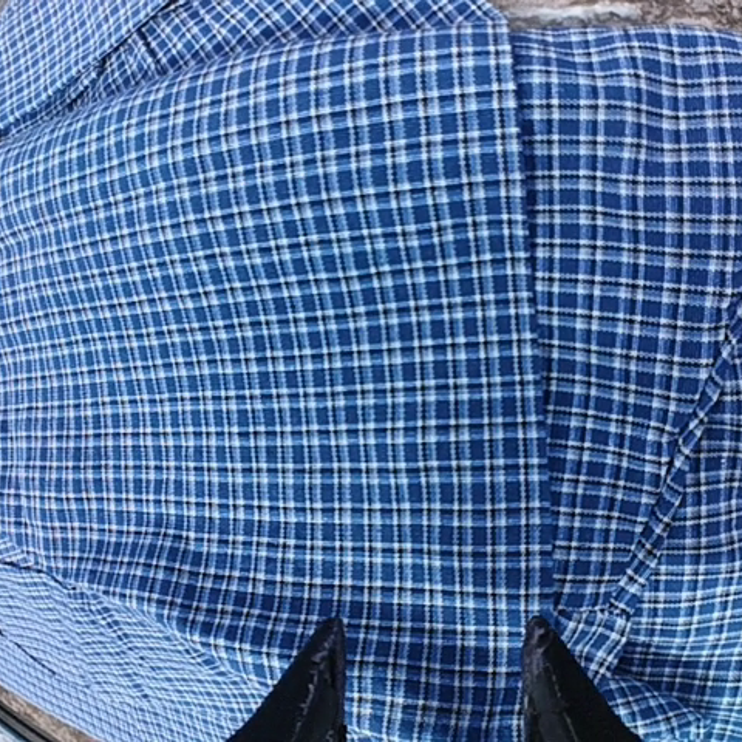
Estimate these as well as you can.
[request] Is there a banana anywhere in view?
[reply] No, there isn't one.
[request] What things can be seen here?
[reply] There is a checked cloth item, two dark gripper tips and a bit of a brownish surface.
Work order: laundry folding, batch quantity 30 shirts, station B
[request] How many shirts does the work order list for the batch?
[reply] The work order lists 30 shirts.
[request] If I wanted my jaws lined up with the cloth at [416, 308], how far would I slide sideways, in centimetres?
[reply] 0.4 centimetres left
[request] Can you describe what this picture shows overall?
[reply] Blue fabric with a white and black checked pattern fills most of the view, with folds and seams visible in it. Two dark gripper tips reach in from the bottom edge. Small patches of a brownish, worn-looking surface show at the edges.
[request] I need the approach-axis distance from the fingertips to the cloth at [416, 308]. [centimetres]
[reply] 4.6 centimetres
[request] In the wrist cam, what up/down offset separates the end effector's pointing axis from the cloth at [416, 308], in centimetres?
[reply] 5.1 centimetres up
